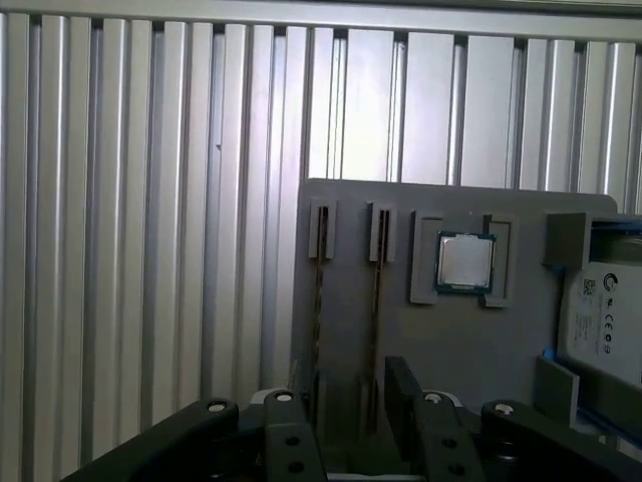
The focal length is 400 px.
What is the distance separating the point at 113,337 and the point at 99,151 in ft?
0.411

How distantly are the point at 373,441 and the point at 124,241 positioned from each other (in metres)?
0.211

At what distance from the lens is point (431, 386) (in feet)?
0.841

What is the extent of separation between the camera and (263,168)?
0.260 metres

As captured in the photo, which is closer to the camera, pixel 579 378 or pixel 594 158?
pixel 579 378

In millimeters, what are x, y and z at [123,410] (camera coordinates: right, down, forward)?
(-134, 112, 267)

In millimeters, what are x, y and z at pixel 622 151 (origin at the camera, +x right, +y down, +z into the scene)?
(199, -63, 259)

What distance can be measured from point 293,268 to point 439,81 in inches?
6.11

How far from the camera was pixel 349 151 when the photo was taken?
0.260 meters

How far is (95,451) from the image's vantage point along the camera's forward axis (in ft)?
0.876

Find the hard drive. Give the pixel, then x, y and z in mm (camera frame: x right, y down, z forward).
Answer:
(599,320), at (153, 41, 216)

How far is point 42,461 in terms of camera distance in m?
0.268

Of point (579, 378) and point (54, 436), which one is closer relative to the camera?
point (579, 378)

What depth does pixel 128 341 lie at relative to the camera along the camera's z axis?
26.5 cm

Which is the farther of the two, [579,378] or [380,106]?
[380,106]

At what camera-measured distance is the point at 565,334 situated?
0.243 metres

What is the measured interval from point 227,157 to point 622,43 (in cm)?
26.9

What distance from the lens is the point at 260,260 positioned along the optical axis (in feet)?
0.860
